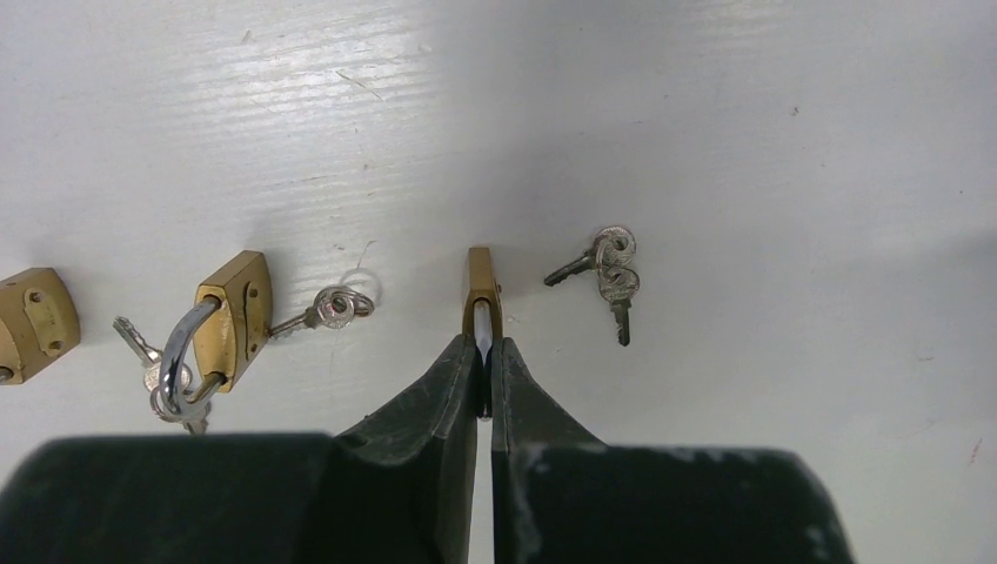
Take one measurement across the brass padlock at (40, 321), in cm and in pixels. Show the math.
Actual size ≈ 3.3 cm
Endpoints: (40, 268), (40, 370)
Apparent size = 370 - 268 = 102 px
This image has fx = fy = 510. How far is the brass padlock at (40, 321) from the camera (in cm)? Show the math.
Depth = focal length × actual size / apparent size = 510 × 3.3 / 102 = 16.5 cm
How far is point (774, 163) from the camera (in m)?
0.173
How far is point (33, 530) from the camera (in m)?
0.031
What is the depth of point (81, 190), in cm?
16.1
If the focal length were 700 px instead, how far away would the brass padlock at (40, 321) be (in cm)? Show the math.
Depth = focal length × actual size / apparent size = 700 × 3.3 / 102 = 22.6 cm
